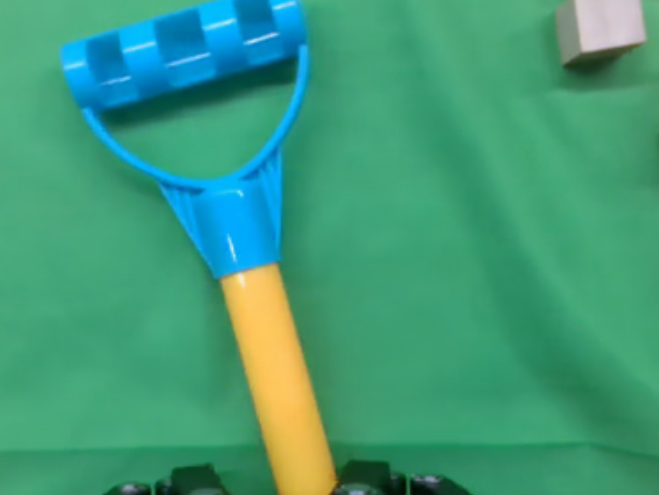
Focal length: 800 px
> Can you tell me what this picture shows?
A toy-like tool with a blue grip and a yellow shaft lies on green cloth, with a small wooden block in the top right corner and black gripper parts along the bottom edge.
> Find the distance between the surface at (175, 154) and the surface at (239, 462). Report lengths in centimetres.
It comes to 10 centimeters.
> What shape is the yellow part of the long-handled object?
A long, straight cylinder
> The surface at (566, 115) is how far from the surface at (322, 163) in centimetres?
That's roughly 8 centimeters.
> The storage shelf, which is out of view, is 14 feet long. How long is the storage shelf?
14 feet
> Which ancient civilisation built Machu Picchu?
The Inca
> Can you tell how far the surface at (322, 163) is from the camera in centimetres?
Approximately 27 centimeters.
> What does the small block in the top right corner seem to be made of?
Light-coloured wood
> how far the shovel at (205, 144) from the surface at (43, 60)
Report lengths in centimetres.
That's roughly 6 centimeters.
